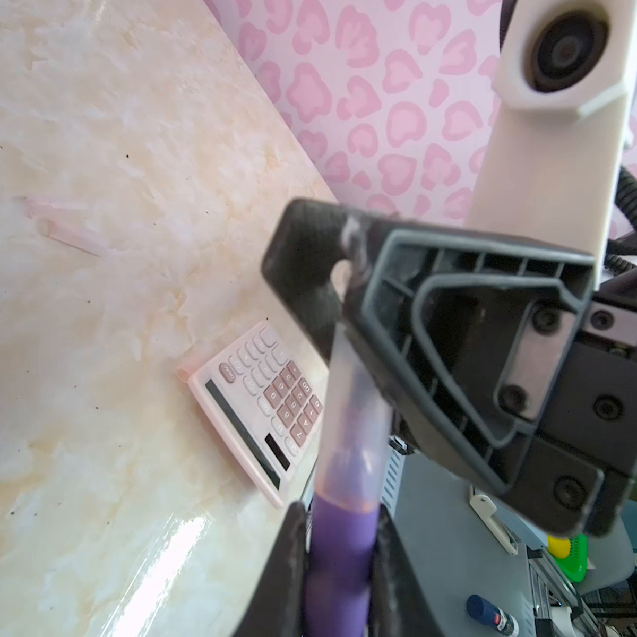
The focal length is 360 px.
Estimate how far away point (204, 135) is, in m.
0.450
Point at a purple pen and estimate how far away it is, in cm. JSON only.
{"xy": [334, 584], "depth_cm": 6.9}
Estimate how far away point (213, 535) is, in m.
0.267
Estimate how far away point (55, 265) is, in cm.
26.0
